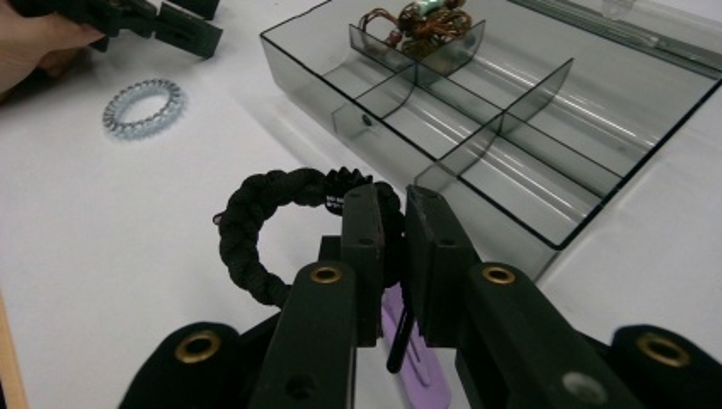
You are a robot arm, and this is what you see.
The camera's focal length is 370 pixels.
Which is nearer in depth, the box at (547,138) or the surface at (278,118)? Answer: the box at (547,138)
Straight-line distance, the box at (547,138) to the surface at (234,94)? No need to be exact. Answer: approx. 8 inches
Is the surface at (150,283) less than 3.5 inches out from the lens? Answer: no
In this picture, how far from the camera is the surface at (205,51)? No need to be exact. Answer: approx. 10 inches
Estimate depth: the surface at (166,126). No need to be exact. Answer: approx. 9 inches
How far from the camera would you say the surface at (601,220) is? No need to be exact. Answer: approx. 7 inches
